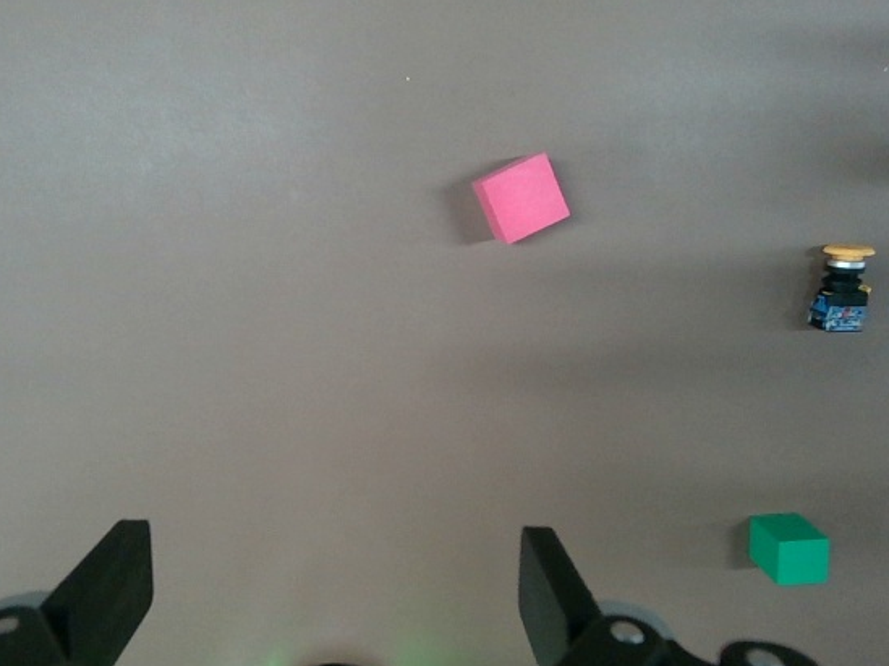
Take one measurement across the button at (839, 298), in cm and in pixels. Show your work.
True size ≈ 7.9 cm
Opposite edges: (835, 331), (847, 247)
Apparent size = √((847 − 835)² + (331 − 247)²) = 85 px
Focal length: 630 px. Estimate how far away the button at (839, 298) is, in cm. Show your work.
Distance = focal length × true size ÷ apparent size = 630 × 7.9 ÷ 85 = 58.6 cm
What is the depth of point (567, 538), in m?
0.674
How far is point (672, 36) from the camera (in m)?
0.562
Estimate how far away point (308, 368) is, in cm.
63.8
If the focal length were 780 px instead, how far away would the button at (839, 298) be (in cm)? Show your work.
Distance = focal length × true size ÷ apparent size = 780 × 7.9 ÷ 85 = 72.5 cm
